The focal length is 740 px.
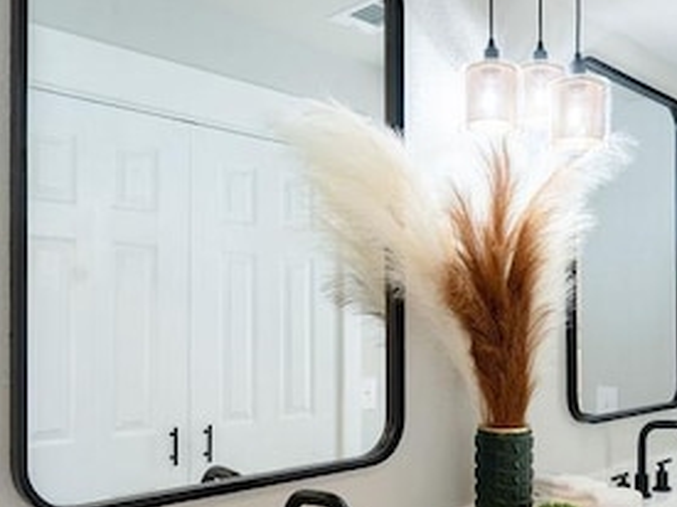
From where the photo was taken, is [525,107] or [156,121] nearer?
[156,121]

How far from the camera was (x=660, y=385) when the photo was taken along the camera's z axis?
189cm

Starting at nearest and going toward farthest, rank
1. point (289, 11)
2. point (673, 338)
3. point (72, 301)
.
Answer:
1. point (72, 301)
2. point (289, 11)
3. point (673, 338)

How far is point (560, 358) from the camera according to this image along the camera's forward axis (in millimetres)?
1607

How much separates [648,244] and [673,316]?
0.75 ft

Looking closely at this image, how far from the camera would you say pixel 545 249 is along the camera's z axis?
1.20m

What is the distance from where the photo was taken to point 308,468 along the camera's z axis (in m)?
1.19

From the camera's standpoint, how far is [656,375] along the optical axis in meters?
1.88

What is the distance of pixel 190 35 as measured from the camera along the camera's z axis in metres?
1.20

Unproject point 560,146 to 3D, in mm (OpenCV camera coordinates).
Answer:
(444, -215, 1443)

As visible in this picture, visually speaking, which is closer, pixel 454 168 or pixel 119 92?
pixel 119 92

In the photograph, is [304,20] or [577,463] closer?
[304,20]

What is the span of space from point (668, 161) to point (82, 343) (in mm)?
1657

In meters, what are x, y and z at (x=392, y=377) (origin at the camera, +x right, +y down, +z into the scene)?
(0.10, 0.22, 1.31)

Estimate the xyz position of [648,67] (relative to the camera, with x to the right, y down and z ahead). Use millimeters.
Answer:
(851, -515, 1949)

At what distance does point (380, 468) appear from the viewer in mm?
1273

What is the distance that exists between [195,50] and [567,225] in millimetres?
634

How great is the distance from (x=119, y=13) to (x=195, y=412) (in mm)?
559

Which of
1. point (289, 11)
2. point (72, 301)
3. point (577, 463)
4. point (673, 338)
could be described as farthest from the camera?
point (673, 338)

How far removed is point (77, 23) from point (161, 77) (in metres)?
0.12

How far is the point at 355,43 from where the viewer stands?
1345mm

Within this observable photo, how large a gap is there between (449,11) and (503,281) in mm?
591

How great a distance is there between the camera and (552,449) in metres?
1.57
